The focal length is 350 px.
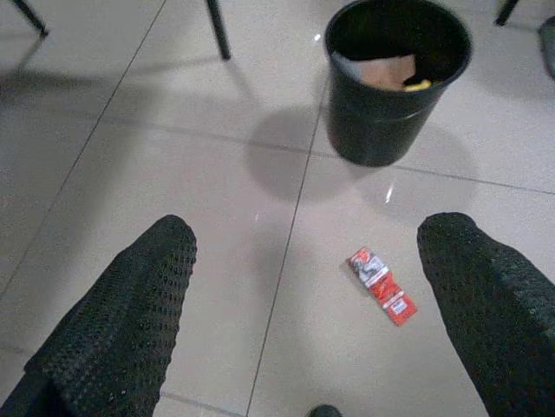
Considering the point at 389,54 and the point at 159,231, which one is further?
the point at 389,54

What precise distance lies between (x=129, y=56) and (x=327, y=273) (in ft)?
2.734

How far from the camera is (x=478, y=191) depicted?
788 millimetres

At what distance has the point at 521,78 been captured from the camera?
2.971ft

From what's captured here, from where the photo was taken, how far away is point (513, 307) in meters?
0.062

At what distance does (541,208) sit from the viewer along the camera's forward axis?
767 mm

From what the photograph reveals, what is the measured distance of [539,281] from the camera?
0.064m

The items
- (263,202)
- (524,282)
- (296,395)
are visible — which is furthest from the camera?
(263,202)

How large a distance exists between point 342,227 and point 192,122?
46.9 cm

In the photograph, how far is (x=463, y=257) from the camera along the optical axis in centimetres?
7.9

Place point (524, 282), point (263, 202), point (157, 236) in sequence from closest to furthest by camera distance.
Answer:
point (524, 282) → point (157, 236) → point (263, 202)

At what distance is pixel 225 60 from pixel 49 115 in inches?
19.64

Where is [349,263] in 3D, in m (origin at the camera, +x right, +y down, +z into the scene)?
(0.137, 0.116, 0.732)

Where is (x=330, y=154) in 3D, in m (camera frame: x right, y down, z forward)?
(0.115, -0.129, 0.847)

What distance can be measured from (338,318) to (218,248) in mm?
291

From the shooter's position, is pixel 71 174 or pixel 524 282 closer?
pixel 524 282

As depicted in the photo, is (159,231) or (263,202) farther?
(263,202)

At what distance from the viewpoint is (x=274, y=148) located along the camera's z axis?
86.1 centimetres

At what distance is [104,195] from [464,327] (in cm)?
90.3

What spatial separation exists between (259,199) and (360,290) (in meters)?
0.298

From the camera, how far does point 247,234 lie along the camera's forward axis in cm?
77.7

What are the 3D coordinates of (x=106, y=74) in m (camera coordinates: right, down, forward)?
(-0.500, -0.377, 0.983)

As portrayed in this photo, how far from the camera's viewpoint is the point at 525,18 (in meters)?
0.989
